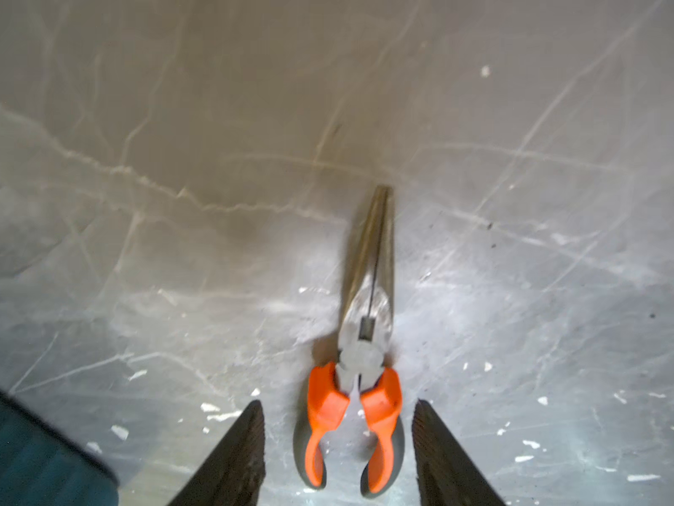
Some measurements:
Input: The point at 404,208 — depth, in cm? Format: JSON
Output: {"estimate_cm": 9.6}
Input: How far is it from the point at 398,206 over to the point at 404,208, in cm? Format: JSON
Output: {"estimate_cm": 0.2}
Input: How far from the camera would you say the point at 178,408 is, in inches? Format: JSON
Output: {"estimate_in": 6.1}
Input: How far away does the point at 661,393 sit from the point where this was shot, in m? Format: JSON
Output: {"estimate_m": 0.132}
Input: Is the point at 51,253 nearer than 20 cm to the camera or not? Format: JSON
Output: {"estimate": true}
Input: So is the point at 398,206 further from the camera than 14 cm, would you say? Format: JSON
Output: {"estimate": false}
